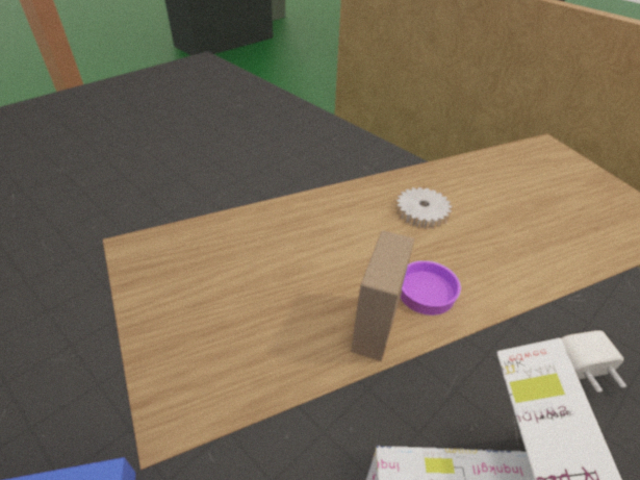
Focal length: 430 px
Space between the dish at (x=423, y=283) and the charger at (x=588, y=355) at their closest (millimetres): 77
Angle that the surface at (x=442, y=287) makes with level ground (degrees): 0
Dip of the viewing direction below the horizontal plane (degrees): 42
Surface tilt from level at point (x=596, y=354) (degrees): 0
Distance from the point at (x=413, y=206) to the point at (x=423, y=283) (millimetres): 97
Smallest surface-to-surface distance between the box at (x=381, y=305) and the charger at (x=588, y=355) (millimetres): 118
